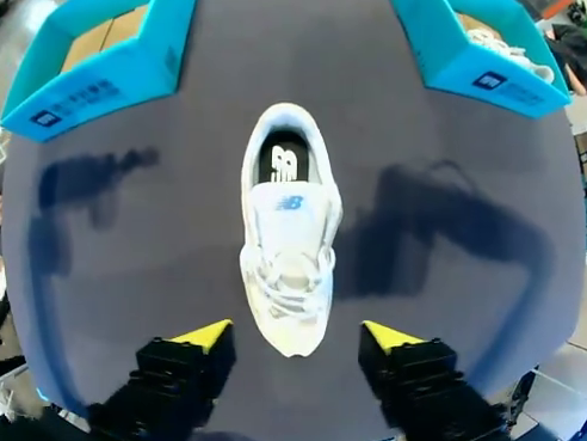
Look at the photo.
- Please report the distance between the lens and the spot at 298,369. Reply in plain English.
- The image puts the spot at 298,369 at a depth of 32.0 cm.
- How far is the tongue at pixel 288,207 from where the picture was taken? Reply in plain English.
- The estimated depth of the tongue at pixel 288,207 from the camera is 22.3 cm.
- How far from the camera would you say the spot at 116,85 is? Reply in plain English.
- The estimated depth of the spot at 116,85 from the camera is 25.8 cm.
